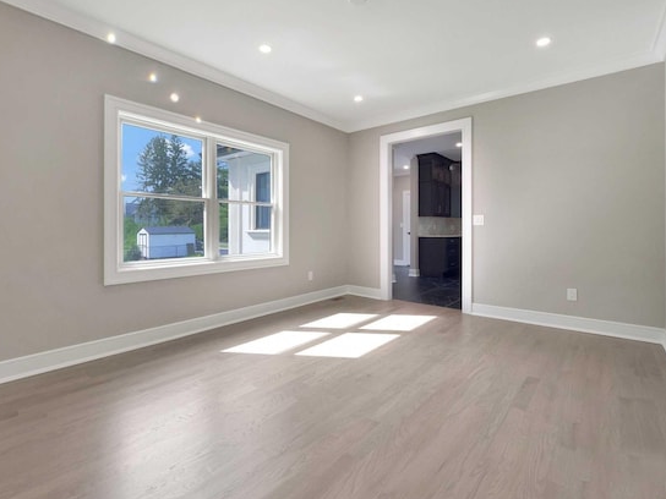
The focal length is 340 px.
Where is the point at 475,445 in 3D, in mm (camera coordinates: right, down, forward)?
(703, 972, 1775)

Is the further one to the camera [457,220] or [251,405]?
[457,220]

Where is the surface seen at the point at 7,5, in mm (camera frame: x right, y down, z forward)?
(-2293, -1721, 2285)

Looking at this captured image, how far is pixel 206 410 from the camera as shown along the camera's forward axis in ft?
6.77

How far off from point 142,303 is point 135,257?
44cm

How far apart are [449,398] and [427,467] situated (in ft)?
2.42

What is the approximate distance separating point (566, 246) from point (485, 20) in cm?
244

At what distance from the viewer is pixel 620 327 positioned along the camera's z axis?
11.5 feet

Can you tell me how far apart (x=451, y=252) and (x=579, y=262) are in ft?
13.4

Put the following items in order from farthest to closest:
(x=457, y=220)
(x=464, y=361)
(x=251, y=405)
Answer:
(x=457, y=220)
(x=464, y=361)
(x=251, y=405)

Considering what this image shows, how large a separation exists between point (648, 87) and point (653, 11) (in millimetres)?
906

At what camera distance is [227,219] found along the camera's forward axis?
3.96 m

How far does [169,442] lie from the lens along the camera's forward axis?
1.75 meters

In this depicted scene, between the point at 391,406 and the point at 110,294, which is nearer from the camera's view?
the point at 391,406

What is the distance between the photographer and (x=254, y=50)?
315 centimetres

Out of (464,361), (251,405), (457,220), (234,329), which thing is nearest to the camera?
(251,405)

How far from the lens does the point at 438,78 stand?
3.80 m

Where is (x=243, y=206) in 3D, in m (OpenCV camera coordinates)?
(-1.11, -0.54, 4.17)

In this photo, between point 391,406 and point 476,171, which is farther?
point 476,171

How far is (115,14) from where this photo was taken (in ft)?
8.45

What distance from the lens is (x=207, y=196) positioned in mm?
3678

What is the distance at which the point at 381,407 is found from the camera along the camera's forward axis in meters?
2.14

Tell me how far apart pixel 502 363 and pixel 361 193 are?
3312 mm
